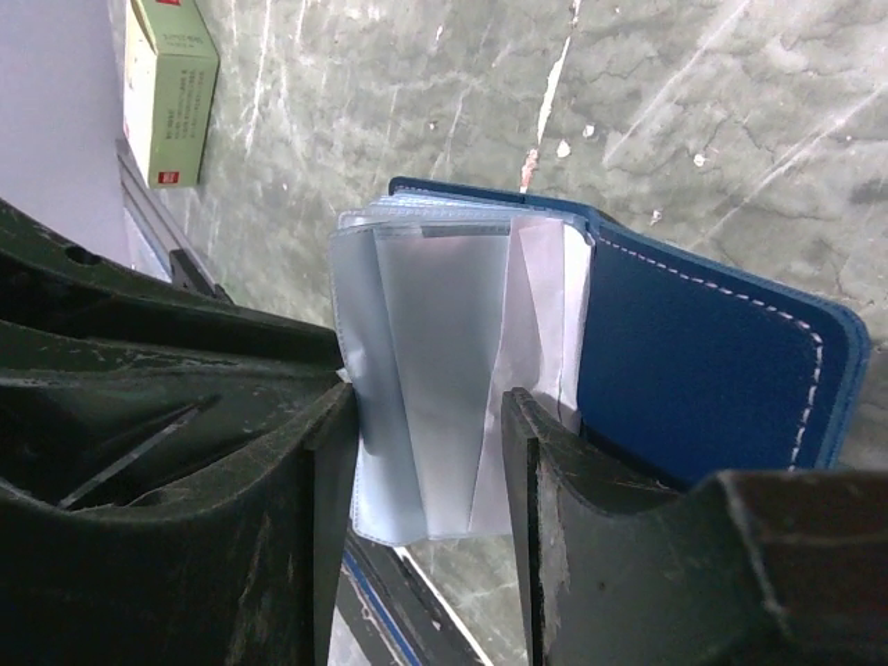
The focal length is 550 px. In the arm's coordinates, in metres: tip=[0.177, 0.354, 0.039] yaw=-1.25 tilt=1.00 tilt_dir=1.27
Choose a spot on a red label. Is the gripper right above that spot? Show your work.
Red label: at (168, 176)
Going straight down, the gripper lands at: (443, 390)
Error right in the picture: about -0.303 m
Error up in the picture: about 0.032 m
Picture right, in the arm's axes = (cos(yaw), sin(yaw)) = (cos(-1.25), sin(-1.25)) = (0.315, -0.949)
Picture up, in the arm's axes = (-sin(yaw), cos(yaw)) = (0.949, 0.315)
Move = error right * picture right + error up * picture up = -0.303 * (0.315, -0.949) + 0.032 * (0.949, 0.315) = (-0.065, 0.298) m
Target = tip + move = (0.177, 0.354) + (-0.065, 0.298) = (0.112, 0.652) m
Distance to move = sqrt((-0.065)^2 + 0.298^2) = 0.305 m
Lined up (within 0.02 m)? 0.305 >= 0.02, so no
